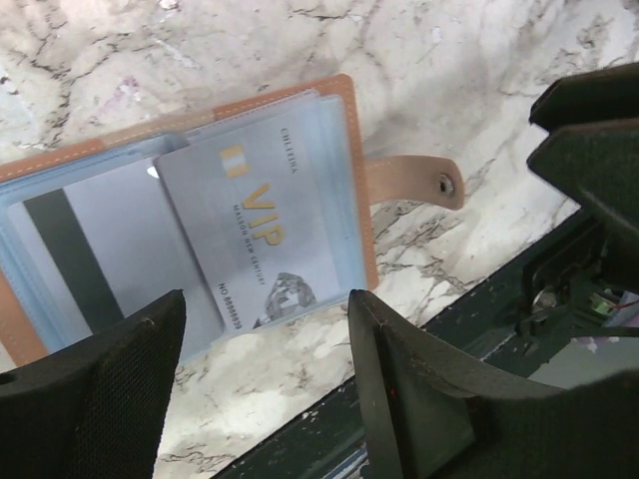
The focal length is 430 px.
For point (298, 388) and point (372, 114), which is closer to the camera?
point (372, 114)

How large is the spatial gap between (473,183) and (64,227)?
8.67 inches

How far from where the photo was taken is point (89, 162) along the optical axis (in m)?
0.15

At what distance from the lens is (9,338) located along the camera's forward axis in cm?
15.0

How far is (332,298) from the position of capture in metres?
0.20

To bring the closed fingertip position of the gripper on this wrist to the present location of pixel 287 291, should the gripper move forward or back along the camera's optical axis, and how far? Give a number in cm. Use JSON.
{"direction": "forward", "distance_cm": 4.5}

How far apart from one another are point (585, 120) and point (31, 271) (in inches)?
7.14

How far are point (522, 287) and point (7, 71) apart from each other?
0.34m

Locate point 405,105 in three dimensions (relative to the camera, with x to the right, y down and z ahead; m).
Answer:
(0.043, -0.067, 0.220)

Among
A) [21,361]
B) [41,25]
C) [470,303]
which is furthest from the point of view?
[470,303]

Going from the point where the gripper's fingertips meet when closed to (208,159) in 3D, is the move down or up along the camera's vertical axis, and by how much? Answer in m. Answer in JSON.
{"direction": "up", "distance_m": 0.050}

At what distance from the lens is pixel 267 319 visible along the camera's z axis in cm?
19.7

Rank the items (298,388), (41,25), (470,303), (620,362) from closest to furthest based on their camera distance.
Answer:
(41,25)
(298,388)
(470,303)
(620,362)

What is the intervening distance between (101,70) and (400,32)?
134 mm

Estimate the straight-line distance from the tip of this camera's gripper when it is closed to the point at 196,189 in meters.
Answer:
0.05

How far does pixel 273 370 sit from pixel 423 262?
4.33 inches

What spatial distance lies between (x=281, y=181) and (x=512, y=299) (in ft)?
0.77

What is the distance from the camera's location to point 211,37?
0.525 feet

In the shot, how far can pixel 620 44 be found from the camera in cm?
30.1

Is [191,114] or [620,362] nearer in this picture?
[191,114]

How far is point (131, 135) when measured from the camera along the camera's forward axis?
0.15 m

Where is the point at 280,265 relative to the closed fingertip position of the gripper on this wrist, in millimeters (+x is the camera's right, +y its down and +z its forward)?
(1, -9, 39)

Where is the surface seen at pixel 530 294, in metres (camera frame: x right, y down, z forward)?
(0.157, 0.042, 0.334)

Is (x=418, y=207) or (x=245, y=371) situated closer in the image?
(x=245, y=371)

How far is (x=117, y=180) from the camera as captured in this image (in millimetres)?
149

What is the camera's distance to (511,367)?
35.8cm

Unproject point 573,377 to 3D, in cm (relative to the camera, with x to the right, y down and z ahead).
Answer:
(23.8, 13.0, 42.0)
